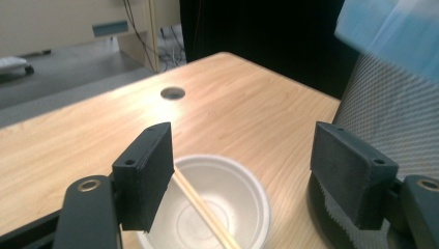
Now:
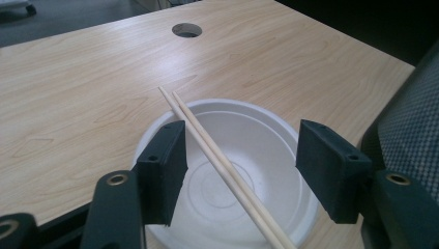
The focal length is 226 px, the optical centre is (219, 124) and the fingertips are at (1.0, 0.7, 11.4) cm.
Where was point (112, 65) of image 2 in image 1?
[113, 129]
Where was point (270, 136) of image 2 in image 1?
[237, 181]
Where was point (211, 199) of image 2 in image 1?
[195, 233]
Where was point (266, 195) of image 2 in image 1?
[236, 226]
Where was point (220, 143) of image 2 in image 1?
[200, 188]
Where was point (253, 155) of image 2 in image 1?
[226, 196]
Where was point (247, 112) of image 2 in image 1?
[220, 163]
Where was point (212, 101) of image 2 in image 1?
[193, 156]
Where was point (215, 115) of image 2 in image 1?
[195, 168]
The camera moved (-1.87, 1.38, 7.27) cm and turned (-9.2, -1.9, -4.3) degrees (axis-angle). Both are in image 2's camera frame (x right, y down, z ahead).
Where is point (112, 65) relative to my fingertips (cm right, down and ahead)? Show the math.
Match in image 1: (113, 129)
Lens distortion: small
Corrected for the turn = (113, 129) rotated by (9.2, 1.9, 4.3) degrees = (122, 85)
Parallax in y = 85 − 65 = 20 px
Pixels from centre = 85 − 124 = -39 px
Depth = (focal length × move down − pixels from centre × move ahead) / parallax = (226 × 1.38 − (-39) × 7.27) / 20 = (311.88 − (-283.53)) / 20 = 595.41 / 20 = 29.8 cm
Right of the camera ≈ -14.3 cm
Down from the camera ≈ -7.8 cm
From the fingertips = (right, down, depth) − fingertips = (-14.3, -7.8, 29.8) − (1.0, 0.7, 11.4) = (-15.3, -8.5, 18.4) cm
Is that point where the fingertips would close? no
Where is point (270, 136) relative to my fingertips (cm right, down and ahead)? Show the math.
Match in image 1: (237, 181)
Lens distortion: small
Corrected for the turn = (237, 181) rotated by (9.2, 1.9, 4.3) degrees = (241, 145)
Parallax in x = 241 − 270 = -29 px
Pixels from centre = 241 − 219 = 22 px
Depth = (focal length × move right − pixels from centre × move ahead) / parallax = (226 × (-1.87) − 22 × 7.27) / (-29) = (-422.62 − 159.94) / (-29) = -582.56 / (-29) = 20.1 cm
Right of the camera = (x − centre x) × depth / focal length = (270 − 219) × 20.1 / 226 = 4.5 cm
Down from the camera = (y − centre y) × depth / focal length = (136 − 124) × 20.1 / 226 = 1.1 cm
From the fingertips = (right, down, depth) − fingertips = (4.5, 1.1, 20.1) − (1.0, 0.7, 11.4) = (3.5, 0.4, 8.7) cm
Is that point where the fingertips would close? no
